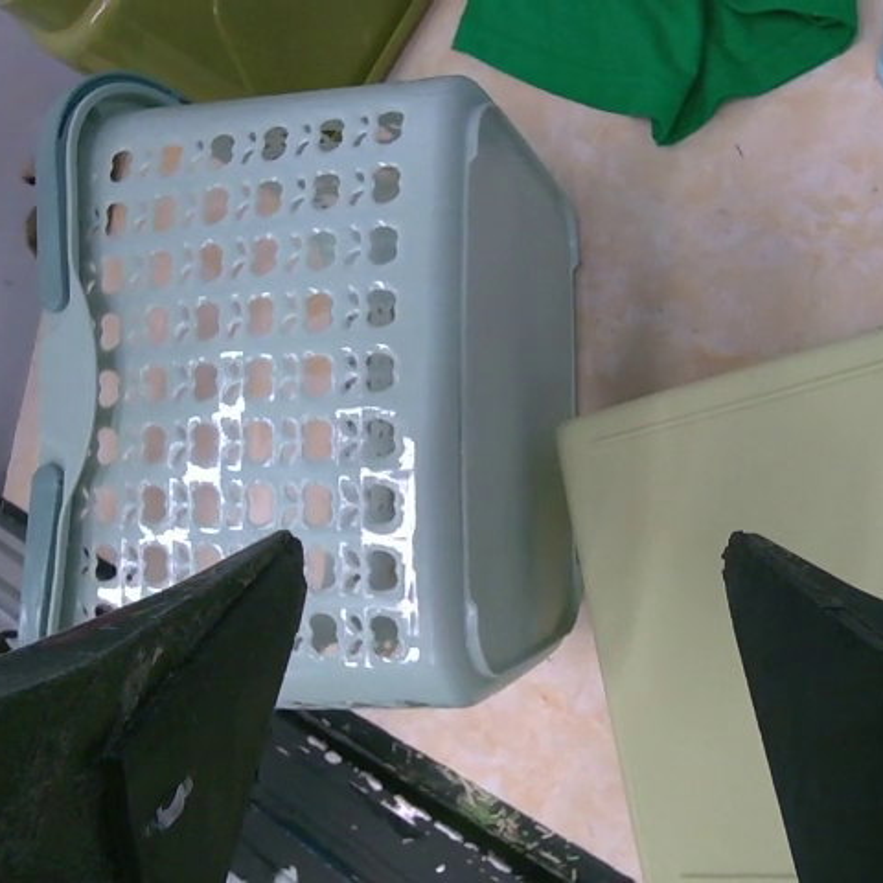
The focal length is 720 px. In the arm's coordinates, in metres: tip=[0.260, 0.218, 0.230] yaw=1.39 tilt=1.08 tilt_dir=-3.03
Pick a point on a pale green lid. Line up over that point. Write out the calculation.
Pale green lid: pixel (869, 552)
Going straight down, the gripper lands at: (693, 544)
Offset right in the image ≈ 0.059 m
Offset up in the image ≈ -0.002 m
Image right, in the arm's axes = (cos(yaw), sin(yaw)) = (cos(1.39), sin(1.39)) = (0.180, 0.984)
Image up, in the arm's axes = (-sin(yaw), cos(yaw)) = (-0.984, 0.180)
Move = offset right · image right + offset up · image up = 0.059 · (0.180, 0.984) + (-0.002) · (-0.984, 0.180) = (0.013, 0.058) m
New position = tip + move = (0.260, 0.218) + (0.013, 0.058) = (0.273, 0.276) m
Length of the move = √(0.013² + 0.058²) = 0.059 m
Already lined up (within 0.02 m)? 0.059 ≥ 0.02, so no
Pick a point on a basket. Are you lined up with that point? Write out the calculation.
Basket: pixel (298, 385)
Going straight down, the gripper lands at: (693, 544)
Offset right in the image ≈ -0.110 m
Offset up in the image ≈ 0.053 m
Image right, in the arm's axes = (cos(yaw), sin(yaw)) = (cos(1.39), sin(1.39)) = (0.180, 0.984)
Image up, in the arm's axes = (-sin(yaw), cos(yaw)) = (-0.984, 0.180)
Move = offset right · image right + offset up · image up = -0.110 · (0.180, 0.984) + 0.053 · (-0.984, 0.180) = (-0.072, -0.099) m
New position = tip + move = (0.260, 0.218) + (-0.072, -0.099) = (0.188, 0.119) m
Length of the move = √((-0.072)² + (-0.099)²) = 0.122 m
Lined up (within 0.02 m)? 0.122 ≥ 0.02, so no
